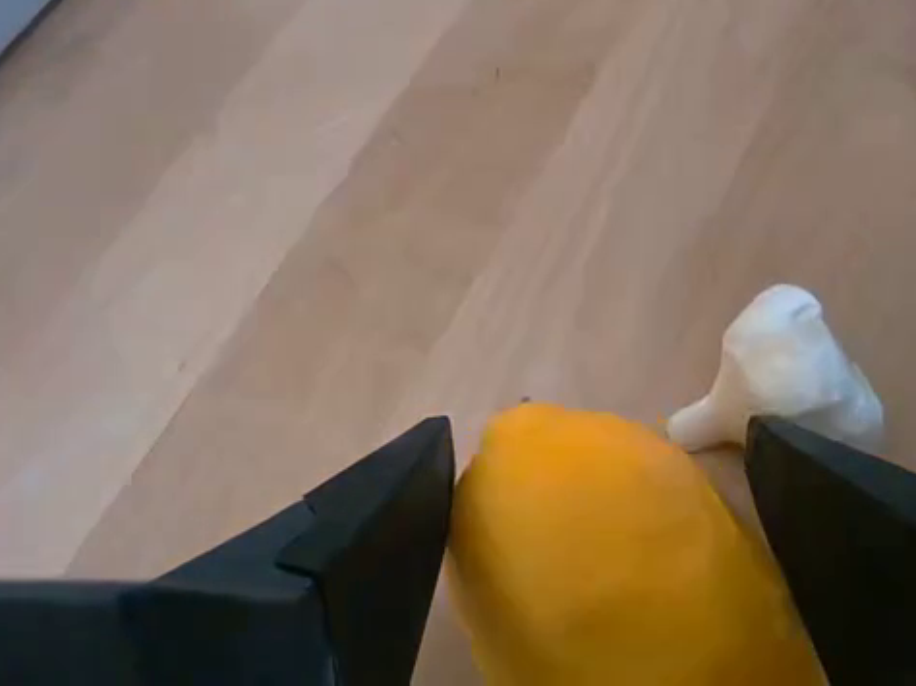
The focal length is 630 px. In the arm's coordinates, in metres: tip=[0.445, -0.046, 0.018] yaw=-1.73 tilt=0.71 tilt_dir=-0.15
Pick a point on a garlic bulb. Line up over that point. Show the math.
Garlic bulb: pixel (787, 370)
Spot straight below the gripper: (596, 453)
Error right in the image ≈ 0.034 m
Error up in the image ≈ 0.014 m
Image right, in the arm's axes = (cos(yaw), sin(yaw)) = (cos(-1.73), sin(-1.73)) = (-0.159, -0.987)
Image up, in the arm's axes = (-sin(yaw), cos(yaw)) = (0.987, -0.159)
Move = error right * image right + error up * image up = 0.034 * (-0.159, -0.987) + 0.014 * (0.987, -0.159) = (0.008, -0.036) m
New position = tip + move = (0.445, -0.046) + (0.008, -0.036) = (0.453, -0.082) m
Length of the move = sqrt(0.008^2 + (-0.036)^2) = 0.037 m
Lined up to begin with (within 0.02 m)? 0.037 >= 0.02, so no
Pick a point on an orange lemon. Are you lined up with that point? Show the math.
Orange lemon: pixel (621, 551)
Spot straight below the gripper: (596, 453)
Error right in the image ≈ 0.003 m
Error up in the image ≈ -0.017 m
Image right, in the arm's axes = (cos(yaw), sin(yaw)) = (cos(-1.73), sin(-1.73)) = (-0.159, -0.987)
Image up, in the arm's axes = (-sin(yaw), cos(yaw)) = (0.987, -0.159)
Move = error right * image right + error up * image up = 0.003 * (-0.159, -0.987) + (-0.017) * (0.987, -0.159) = (-0.017, 0.000) m
New position = tip + move = (0.445, -0.046) + (-0.017, 0.000) = (0.428, -0.046) m
Length of the move = sqrt((-0.017)^2 + 0.000^2) = 0.017 m
Lined up (within 0.02 m)? 0.017 < 0.02, so yes
